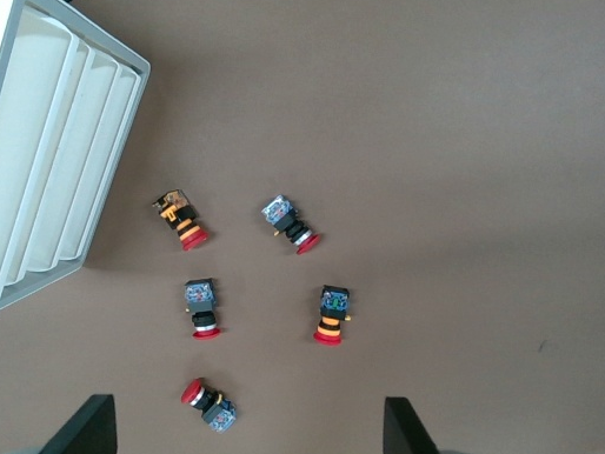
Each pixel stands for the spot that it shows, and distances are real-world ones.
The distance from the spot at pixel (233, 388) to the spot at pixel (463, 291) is 35.1 cm.
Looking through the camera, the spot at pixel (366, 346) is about 64.0 cm away.
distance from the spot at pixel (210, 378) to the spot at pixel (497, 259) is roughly 43.3 cm
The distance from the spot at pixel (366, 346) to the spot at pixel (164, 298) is 29.1 cm.
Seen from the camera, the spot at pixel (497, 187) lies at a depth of 61.5 cm.
